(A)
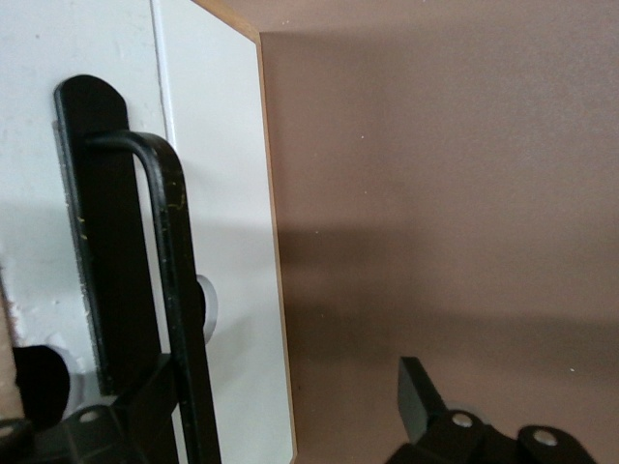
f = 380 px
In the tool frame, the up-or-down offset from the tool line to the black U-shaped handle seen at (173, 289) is 4.5 cm up.
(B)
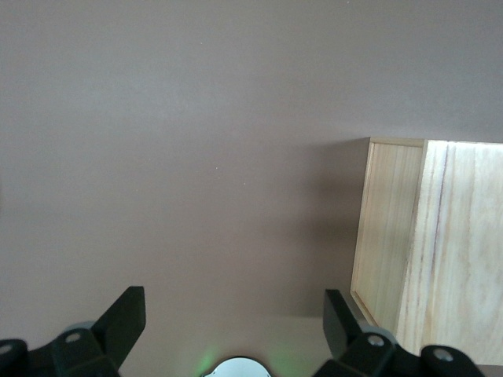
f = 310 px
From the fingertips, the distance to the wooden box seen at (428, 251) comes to 38.5 cm.
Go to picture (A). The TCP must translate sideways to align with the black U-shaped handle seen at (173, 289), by 4.0 cm left.
